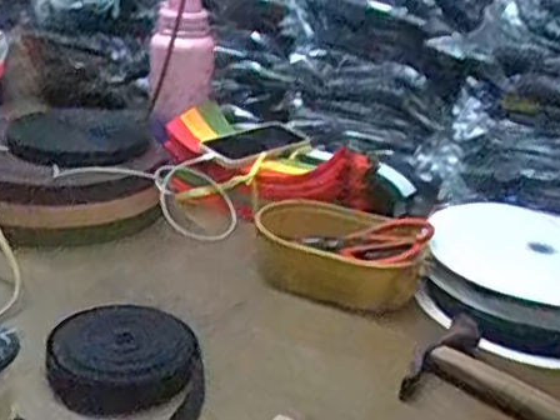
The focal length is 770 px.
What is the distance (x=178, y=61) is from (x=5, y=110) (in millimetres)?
472

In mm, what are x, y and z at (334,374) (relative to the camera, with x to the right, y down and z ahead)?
(60, 181, 857)

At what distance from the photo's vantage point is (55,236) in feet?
2.870

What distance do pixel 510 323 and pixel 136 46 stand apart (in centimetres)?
69.4

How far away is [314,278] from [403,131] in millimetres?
291

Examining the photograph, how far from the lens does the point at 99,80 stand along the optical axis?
47.69 inches

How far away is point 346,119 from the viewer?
106.4cm

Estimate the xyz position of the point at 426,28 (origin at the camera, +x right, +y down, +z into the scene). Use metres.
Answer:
(0.179, -0.222, 0.956)

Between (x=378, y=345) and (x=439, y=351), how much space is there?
0.118 m

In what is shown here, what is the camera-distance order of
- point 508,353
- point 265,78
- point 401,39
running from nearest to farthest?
point 508,353, point 401,39, point 265,78

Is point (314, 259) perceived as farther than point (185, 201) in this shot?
No

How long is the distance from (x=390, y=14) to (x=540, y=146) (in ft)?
0.808

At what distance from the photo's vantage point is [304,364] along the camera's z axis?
2.847ft

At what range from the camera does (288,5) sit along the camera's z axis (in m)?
1.053

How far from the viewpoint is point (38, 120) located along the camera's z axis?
93.9 cm

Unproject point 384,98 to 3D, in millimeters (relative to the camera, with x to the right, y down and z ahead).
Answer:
(136, -146, 1021)

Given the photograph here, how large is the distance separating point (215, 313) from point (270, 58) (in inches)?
15.77

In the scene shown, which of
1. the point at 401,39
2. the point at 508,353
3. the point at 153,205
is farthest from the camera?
the point at 401,39

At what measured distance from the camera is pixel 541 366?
2.536 feet

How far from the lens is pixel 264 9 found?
1.077 m

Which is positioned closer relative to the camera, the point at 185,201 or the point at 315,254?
the point at 315,254

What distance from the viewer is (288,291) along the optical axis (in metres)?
0.840

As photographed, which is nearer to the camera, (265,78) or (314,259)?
(314,259)
